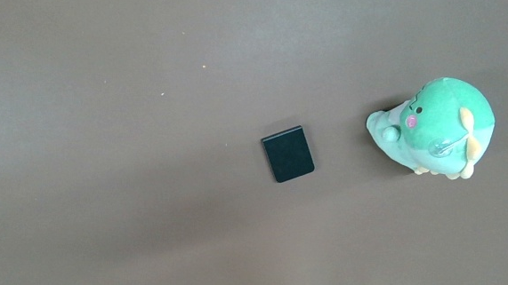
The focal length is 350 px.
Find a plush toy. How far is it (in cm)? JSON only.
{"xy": [438, 133], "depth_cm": 42.0}
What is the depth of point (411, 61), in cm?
55.3
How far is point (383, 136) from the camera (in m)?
0.507
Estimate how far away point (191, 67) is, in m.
0.566
